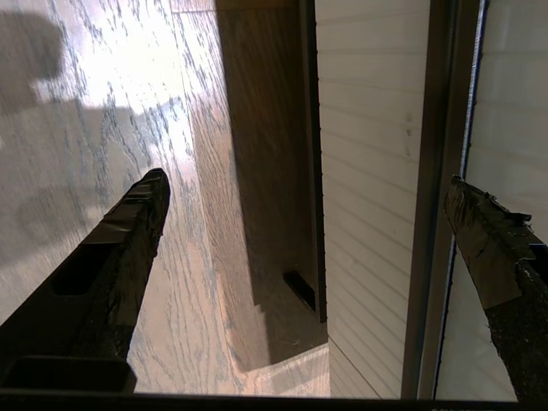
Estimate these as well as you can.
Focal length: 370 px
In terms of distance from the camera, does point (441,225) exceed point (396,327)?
No

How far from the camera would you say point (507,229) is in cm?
10.1 centimetres

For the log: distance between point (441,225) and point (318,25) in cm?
18.8 centimetres

